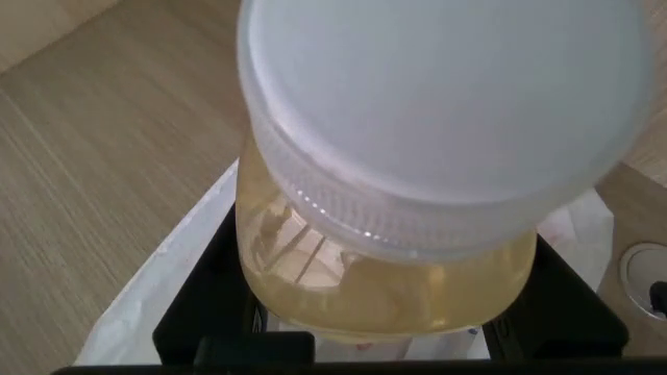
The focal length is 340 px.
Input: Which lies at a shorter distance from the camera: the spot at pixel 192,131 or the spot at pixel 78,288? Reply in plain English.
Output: It's the spot at pixel 78,288.
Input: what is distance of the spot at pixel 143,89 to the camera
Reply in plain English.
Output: Somewhere near 332 mm.
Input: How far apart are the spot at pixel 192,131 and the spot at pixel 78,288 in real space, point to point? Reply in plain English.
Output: Roughly 150 mm in a straight line.
